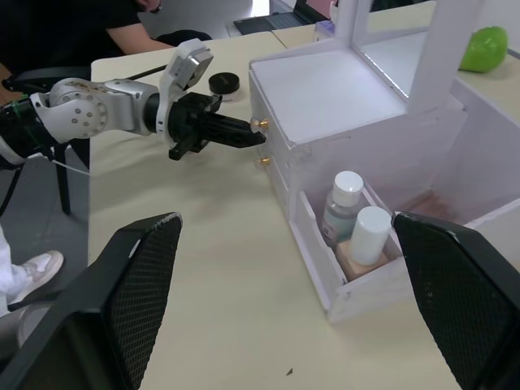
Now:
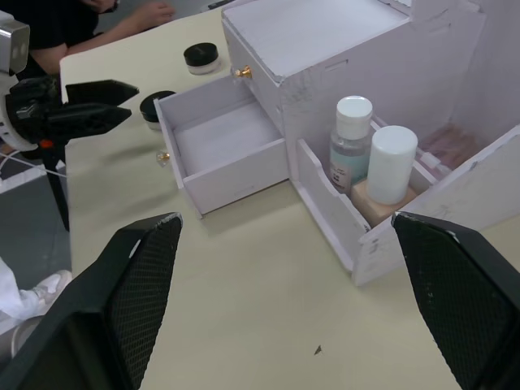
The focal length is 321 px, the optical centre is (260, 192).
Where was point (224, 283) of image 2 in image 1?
[219, 303]
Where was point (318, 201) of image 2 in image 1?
[309, 245]
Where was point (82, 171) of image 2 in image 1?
[104, 178]
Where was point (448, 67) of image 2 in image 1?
[434, 147]
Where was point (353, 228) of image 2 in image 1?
[332, 277]
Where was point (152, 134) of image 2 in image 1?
hidden
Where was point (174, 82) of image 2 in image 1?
hidden
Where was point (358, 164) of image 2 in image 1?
[345, 226]
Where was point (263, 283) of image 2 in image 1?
[252, 308]
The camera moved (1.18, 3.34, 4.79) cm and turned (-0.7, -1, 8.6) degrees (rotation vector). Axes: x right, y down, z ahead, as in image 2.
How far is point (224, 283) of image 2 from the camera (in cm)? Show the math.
Same point in image 1: (219, 303)
Lens distortion: small
With the camera's turn undone = (219, 303) rotated by (0.7, 1, -8.6) degrees = (241, 303)
Disparity in y = 303 - 283 = 20 px
Pixels from centre = 303 - 192 = 111 px
Depth = (focal length × move down - pixels from centre × move ahead) / disparity = (321 × 3.34 - 111 × 4.79) / 20 = (1072.14 - 531.69) / 20 = 540.45 / 20 = 27.0 cm
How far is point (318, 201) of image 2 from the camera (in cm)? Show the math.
Same point in image 1: (309, 245)
Lens distortion: small
With the camera's turn undone = (309, 245) rotated by (0.7, 1, -8.6) degrees = (322, 233)
Disparity in y = 233 - 201 = 32 px
Pixels from centre = 233 - 192 = 41 px
Depth = (focal length × move down - pixels from centre × move ahead) / disparity = (321 × 3.34 - 41 × 4.79) / 32 = (1072.14 - 196.39) / 32 = 875.75 / 32 = 27.4 cm
